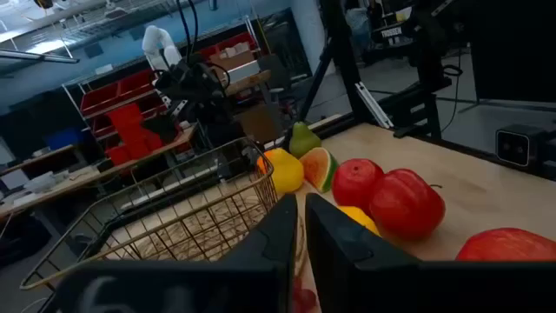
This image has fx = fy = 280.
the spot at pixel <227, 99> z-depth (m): 0.66
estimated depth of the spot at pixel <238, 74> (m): 2.37
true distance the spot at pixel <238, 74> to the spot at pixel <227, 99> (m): 1.83
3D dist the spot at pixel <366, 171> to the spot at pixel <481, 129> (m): 2.42
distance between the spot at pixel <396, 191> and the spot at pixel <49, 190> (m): 2.82
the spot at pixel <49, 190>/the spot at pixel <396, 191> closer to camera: spot at pixel <396, 191>
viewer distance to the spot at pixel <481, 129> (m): 2.25
